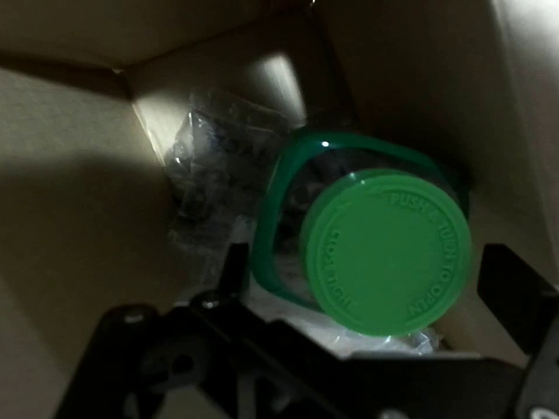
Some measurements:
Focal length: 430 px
Q1. Give me the width of the lid, please. [centimetres] Just the number.
A1. 5.7

Q2. Along the viewing direction, how far away is the lid? [centimetres] Just the number.
A2. 13.9

Q3. Work out how far the box is from the camera's viewpoint. [centimetres] Just the number.
A3. 13.3

Q4. Say how far the box at 501,83 is from the lid at 385,230. [centimetres] Just the number.
A4. 5.8

